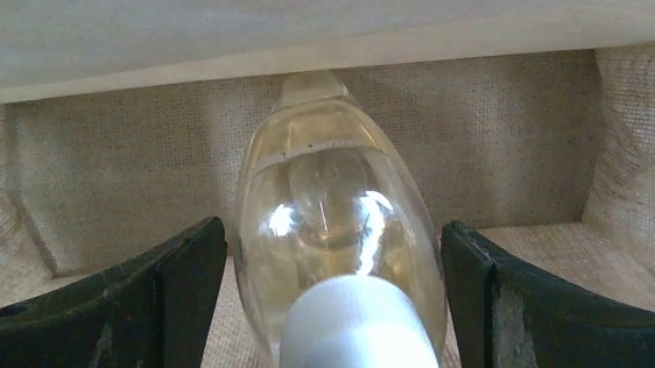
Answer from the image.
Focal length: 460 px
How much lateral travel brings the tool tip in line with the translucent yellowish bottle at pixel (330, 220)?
0.002 m left.
